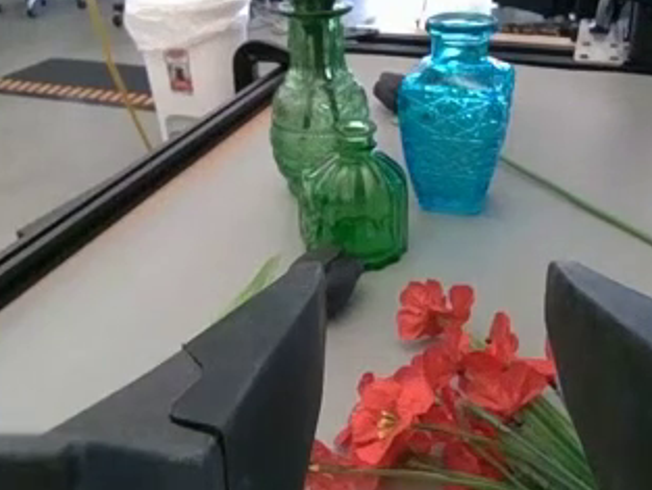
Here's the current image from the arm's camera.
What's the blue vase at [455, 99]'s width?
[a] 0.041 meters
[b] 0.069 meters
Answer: b
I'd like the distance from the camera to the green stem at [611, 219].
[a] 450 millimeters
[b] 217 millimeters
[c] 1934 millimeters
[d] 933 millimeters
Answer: a
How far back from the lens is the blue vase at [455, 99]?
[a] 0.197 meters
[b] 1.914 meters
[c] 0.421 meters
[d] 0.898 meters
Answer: c
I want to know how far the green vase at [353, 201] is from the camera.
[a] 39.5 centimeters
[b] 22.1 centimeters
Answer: a
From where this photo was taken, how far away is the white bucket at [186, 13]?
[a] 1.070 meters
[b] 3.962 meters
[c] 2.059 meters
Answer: c
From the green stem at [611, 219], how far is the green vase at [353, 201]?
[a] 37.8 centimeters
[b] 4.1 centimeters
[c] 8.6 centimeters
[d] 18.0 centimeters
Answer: d
